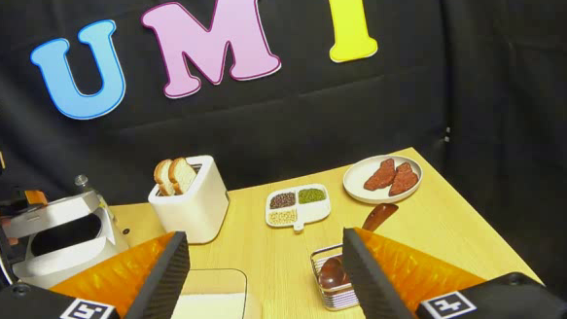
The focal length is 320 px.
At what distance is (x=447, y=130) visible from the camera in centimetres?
108.3

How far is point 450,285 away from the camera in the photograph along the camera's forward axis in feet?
0.300

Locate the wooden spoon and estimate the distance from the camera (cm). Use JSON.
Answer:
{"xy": [377, 219], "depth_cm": 45.8}

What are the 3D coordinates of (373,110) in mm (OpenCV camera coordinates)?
(300, -173, 987)

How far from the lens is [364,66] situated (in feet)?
2.997

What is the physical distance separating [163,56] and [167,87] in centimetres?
10.4

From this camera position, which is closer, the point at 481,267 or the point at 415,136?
the point at 481,267

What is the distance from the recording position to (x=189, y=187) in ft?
2.306

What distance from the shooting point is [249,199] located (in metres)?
0.871

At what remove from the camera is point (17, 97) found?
0.733 meters

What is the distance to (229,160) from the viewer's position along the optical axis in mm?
997

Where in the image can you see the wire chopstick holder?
[333, 283]

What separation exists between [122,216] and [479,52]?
1301mm

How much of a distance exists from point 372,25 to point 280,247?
2.497ft

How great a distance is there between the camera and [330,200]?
0.780m

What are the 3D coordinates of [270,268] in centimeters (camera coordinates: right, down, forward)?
(-2.2, 26.2, 61.7)

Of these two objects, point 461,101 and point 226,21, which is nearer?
point 226,21

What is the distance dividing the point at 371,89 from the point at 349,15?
27.8cm

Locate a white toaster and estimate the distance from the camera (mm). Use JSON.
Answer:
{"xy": [190, 197], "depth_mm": 662}

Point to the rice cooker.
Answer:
(65, 234)

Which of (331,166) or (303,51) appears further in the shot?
(331,166)
